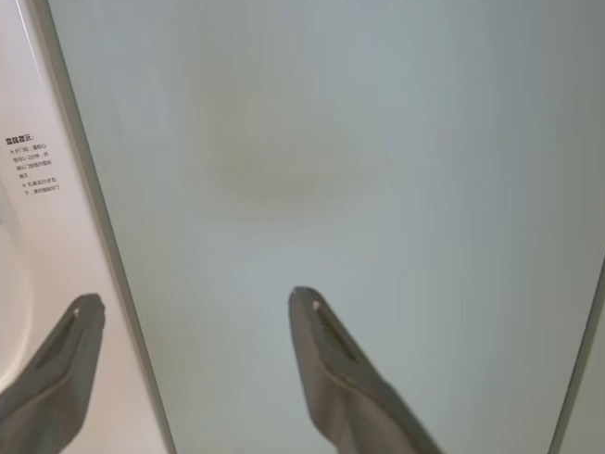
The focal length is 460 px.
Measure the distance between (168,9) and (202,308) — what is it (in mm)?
240

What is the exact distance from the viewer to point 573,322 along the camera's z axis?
0.482 meters

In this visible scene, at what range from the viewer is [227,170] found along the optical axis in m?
0.343

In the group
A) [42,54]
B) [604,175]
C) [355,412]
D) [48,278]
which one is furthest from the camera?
[604,175]

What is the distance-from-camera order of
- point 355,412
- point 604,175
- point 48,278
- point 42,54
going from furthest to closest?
point 604,175 > point 48,278 > point 42,54 > point 355,412

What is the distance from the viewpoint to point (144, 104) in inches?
12.14

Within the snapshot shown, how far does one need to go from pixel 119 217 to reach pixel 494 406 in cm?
42.8

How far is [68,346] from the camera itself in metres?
0.079

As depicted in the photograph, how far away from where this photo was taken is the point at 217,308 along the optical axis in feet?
1.298

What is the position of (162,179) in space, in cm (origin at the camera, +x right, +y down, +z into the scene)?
(-10.6, -3.7, 33.4)

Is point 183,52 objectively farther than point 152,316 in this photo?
No

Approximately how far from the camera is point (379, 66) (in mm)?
336

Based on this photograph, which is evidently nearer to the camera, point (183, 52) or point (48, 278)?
point (183, 52)

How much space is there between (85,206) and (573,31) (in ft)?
1.221

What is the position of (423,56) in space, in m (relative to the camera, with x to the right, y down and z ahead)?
(0.081, -0.116, 0.340)

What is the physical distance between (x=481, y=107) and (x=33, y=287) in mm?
383

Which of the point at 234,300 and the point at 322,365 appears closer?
the point at 322,365

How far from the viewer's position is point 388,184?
1.235ft

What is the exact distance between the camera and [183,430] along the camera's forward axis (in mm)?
455

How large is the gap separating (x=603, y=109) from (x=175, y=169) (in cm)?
32.4

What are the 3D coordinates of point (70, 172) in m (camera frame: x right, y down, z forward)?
(-0.173, -0.042, 0.316)

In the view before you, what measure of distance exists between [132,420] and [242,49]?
37.1cm

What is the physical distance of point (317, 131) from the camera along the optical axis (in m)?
0.345
